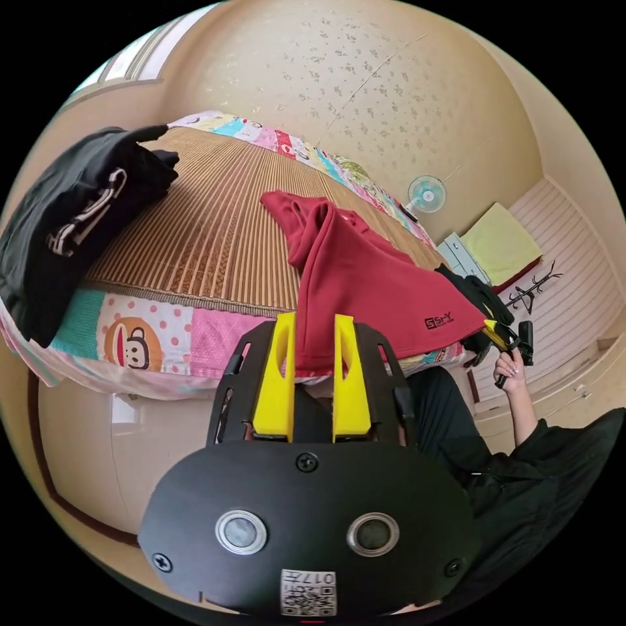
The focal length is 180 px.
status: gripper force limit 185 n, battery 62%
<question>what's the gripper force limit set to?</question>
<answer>the gripper force limit is set to 185 n.</answer>
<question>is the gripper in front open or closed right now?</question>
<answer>open</answer>
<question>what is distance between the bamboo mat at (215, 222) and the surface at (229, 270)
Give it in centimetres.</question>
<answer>11.2</answer>
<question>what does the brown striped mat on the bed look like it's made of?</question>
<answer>it looks like it's made of bamboo strips.</answer>
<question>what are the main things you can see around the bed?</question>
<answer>clothes, a fan, a person, a gripper</answer>
